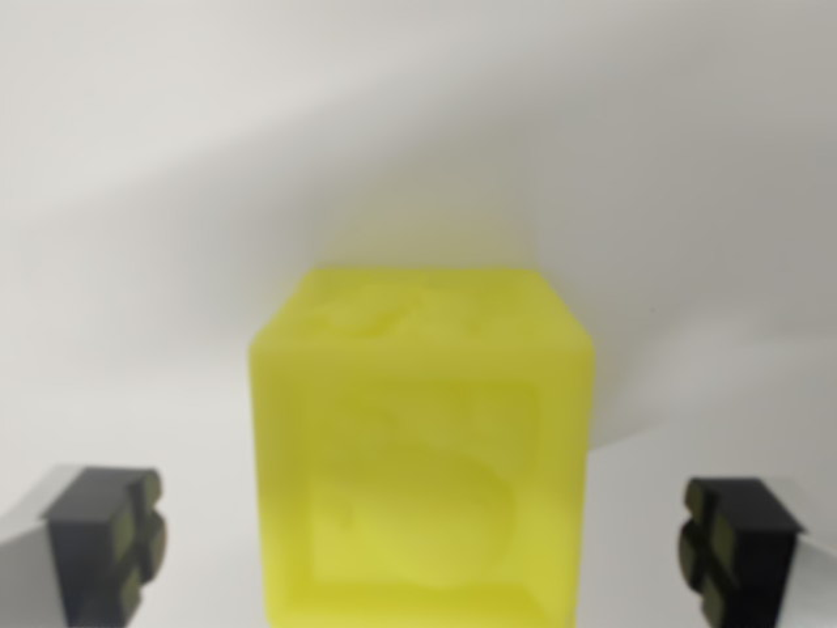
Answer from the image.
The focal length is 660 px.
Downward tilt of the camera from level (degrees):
78
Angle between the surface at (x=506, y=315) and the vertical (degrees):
4
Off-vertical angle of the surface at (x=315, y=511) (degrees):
86
